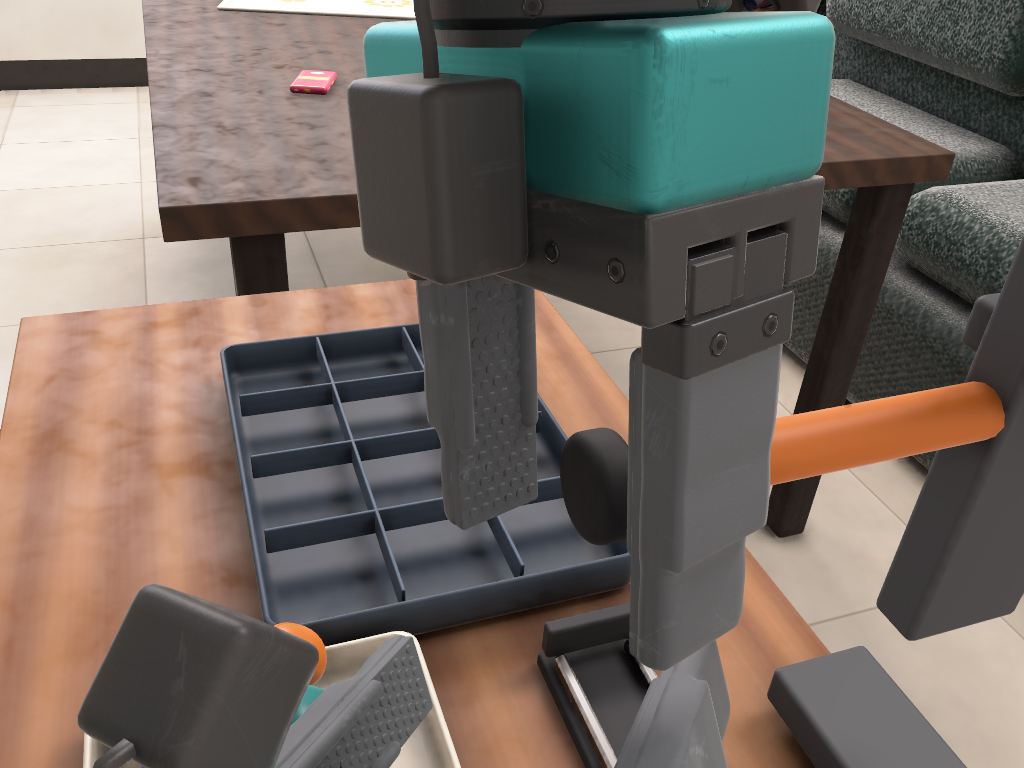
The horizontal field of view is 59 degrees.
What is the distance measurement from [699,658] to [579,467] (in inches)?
2.68

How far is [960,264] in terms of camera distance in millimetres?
1772

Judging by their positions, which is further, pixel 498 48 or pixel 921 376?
pixel 921 376

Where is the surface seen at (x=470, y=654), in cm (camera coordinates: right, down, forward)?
(-2.0, 13.0, 43.4)

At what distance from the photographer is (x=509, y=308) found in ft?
0.794

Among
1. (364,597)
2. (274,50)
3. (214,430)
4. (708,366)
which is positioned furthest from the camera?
(274,50)

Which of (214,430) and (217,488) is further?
(214,430)

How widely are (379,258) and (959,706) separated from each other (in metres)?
1.494

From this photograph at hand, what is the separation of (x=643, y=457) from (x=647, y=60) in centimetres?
7.7

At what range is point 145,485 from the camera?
0.521m

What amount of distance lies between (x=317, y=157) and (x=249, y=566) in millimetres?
718

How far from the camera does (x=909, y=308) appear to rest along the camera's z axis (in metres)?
1.851

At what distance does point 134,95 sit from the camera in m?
3.714

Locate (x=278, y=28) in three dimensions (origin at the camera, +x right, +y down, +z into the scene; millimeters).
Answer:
(-423, -644, 1630)

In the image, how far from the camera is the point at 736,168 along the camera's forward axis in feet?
0.516

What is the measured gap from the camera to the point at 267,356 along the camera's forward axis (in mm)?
619

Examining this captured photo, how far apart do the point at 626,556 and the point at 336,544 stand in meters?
0.156

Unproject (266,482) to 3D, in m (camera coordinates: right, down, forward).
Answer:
(-0.143, 0.058, 0.526)

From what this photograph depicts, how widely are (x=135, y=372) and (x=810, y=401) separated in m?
1.190

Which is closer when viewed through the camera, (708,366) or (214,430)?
(708,366)

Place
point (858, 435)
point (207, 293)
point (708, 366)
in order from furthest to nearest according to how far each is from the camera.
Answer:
point (207, 293) → point (858, 435) → point (708, 366)

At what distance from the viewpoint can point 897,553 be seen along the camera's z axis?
316mm

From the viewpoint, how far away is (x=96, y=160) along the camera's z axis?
10.088 feet
